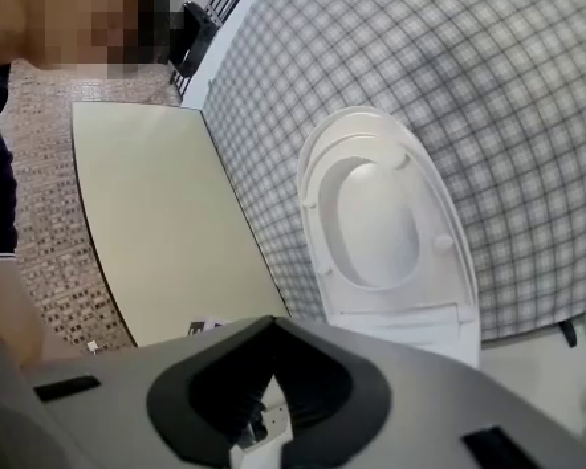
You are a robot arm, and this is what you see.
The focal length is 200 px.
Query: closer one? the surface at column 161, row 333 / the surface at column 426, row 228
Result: The surface at column 426, row 228
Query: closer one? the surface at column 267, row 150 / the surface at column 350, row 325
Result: The surface at column 350, row 325
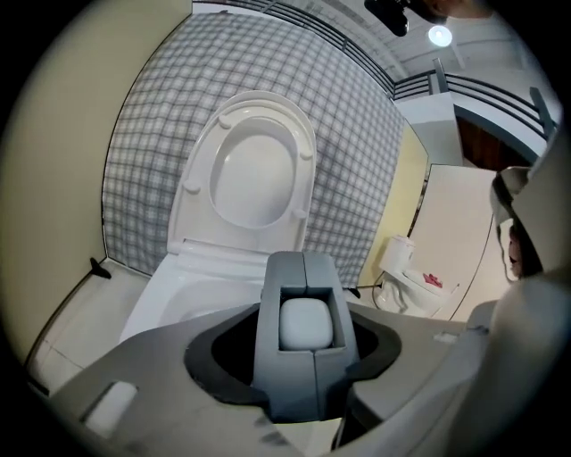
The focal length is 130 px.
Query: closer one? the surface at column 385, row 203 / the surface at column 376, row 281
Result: The surface at column 385, row 203
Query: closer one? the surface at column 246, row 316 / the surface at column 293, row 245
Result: The surface at column 246, row 316
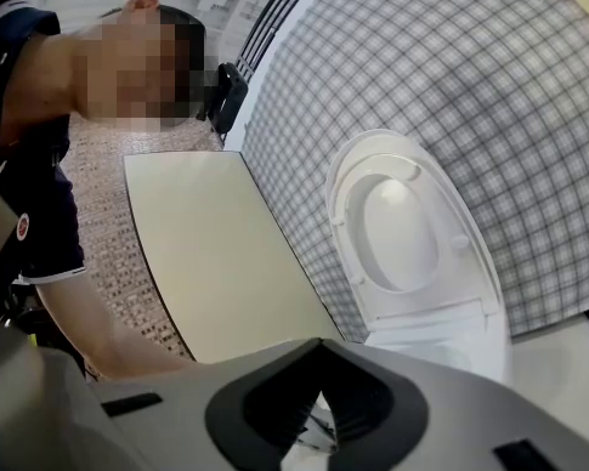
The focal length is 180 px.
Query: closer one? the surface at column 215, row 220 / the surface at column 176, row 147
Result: The surface at column 215, row 220
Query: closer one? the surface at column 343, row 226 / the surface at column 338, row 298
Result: The surface at column 343, row 226
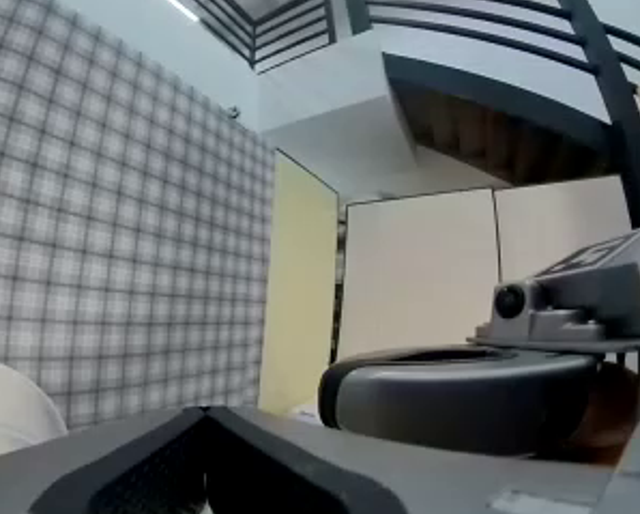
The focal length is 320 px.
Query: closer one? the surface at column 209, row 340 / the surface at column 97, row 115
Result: The surface at column 97, row 115
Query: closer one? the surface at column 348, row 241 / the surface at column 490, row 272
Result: The surface at column 490, row 272
